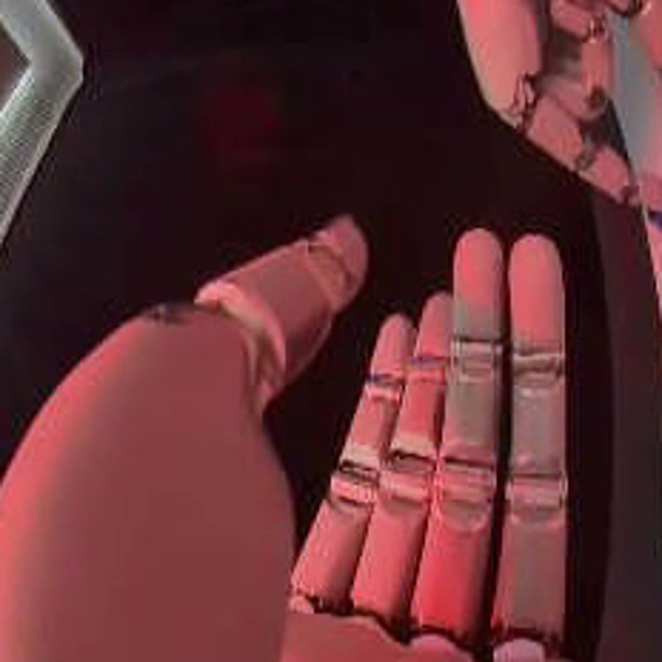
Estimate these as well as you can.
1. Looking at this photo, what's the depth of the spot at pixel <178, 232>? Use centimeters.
Estimated at 84.7 cm.
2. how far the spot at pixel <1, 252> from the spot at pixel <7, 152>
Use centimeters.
Around 32.8 cm, point to point.
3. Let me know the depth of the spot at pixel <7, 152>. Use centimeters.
That's 105.0 cm.
